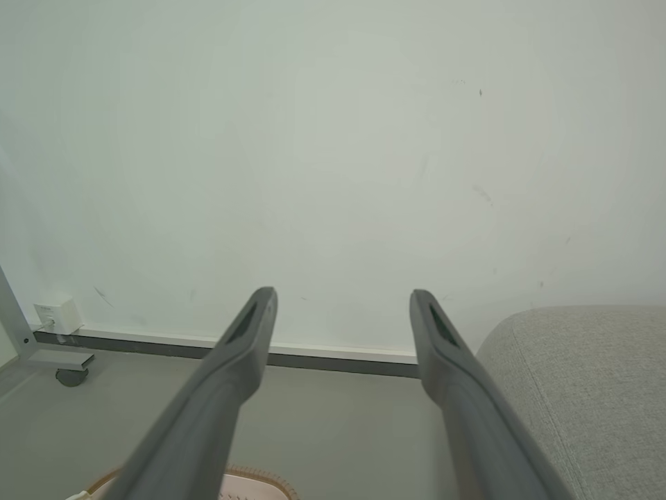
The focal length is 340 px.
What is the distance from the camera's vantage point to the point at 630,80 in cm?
48.7

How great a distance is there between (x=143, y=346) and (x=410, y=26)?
0.946 meters

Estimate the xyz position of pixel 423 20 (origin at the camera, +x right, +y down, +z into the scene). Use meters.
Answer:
(0.137, -0.348, 0.527)

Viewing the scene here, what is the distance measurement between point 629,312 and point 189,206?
76.1cm

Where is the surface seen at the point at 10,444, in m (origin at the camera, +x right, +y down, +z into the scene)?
(-0.674, 0.404, 0.661)

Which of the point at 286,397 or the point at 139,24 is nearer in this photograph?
the point at 139,24

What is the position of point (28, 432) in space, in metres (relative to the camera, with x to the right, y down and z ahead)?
(-0.658, 0.391, 0.689)

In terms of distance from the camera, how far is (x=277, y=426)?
67.6 centimetres

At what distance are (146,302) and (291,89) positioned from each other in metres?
0.623

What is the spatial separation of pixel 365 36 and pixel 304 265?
422 millimetres

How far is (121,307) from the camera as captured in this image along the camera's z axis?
883 millimetres

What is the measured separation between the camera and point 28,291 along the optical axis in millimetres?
936

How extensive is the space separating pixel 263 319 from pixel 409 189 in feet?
1.853

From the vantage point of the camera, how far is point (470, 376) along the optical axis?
73 millimetres

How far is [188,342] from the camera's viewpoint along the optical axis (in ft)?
2.833

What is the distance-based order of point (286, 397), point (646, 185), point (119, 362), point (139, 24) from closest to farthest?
1. point (646, 185)
2. point (139, 24)
3. point (286, 397)
4. point (119, 362)

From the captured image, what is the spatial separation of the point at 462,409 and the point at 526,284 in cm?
66.5

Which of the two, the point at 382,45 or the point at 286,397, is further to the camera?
the point at 286,397

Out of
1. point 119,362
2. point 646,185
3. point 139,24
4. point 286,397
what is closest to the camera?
point 646,185

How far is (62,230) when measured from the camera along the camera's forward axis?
83.2 cm

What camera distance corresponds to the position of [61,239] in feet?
2.763

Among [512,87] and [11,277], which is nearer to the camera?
[512,87]

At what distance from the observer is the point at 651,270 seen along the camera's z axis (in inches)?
22.55
